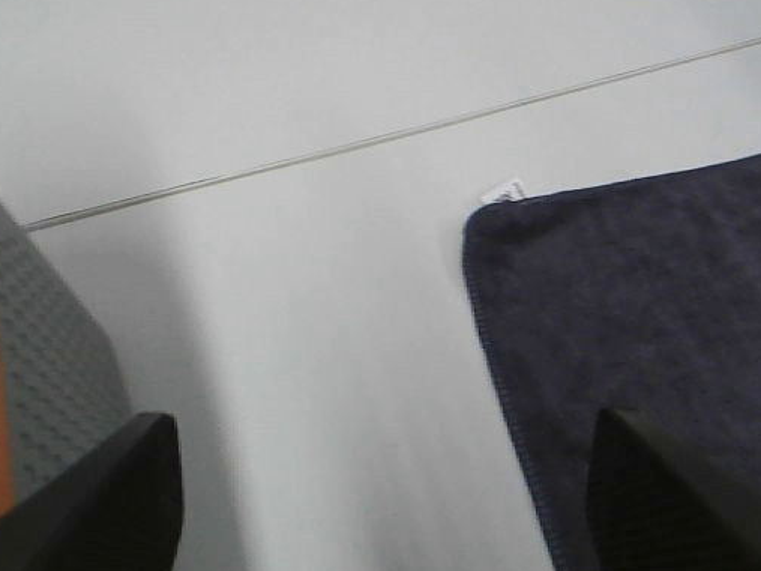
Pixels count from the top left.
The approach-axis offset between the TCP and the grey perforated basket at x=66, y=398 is 14.0 cm.
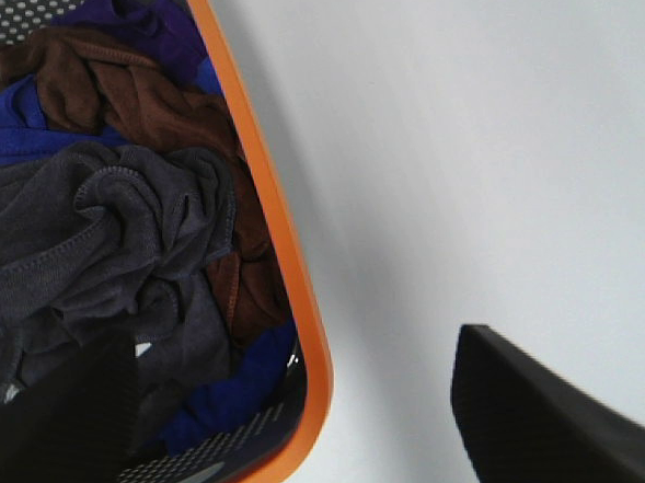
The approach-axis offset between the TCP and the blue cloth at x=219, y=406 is 19.9 cm.
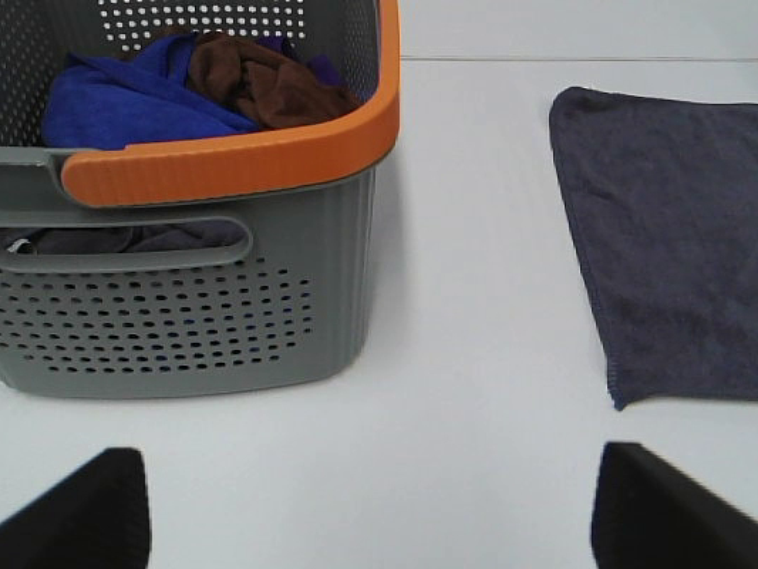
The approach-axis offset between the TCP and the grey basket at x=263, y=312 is 24.7 cm.
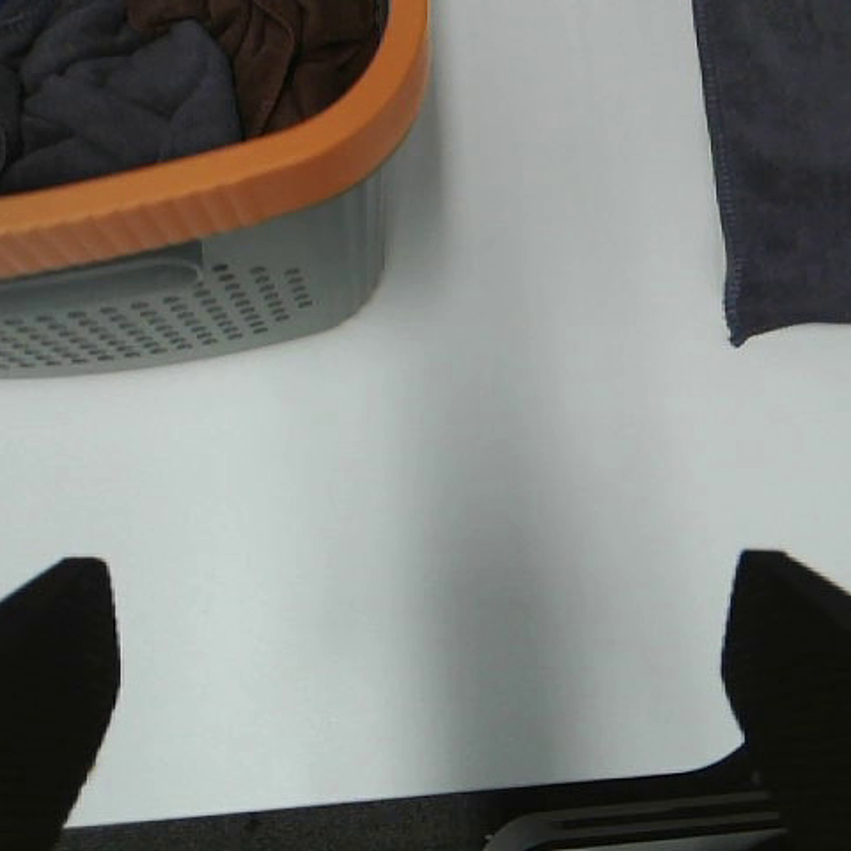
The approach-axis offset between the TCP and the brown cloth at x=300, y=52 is 26.7 cm.
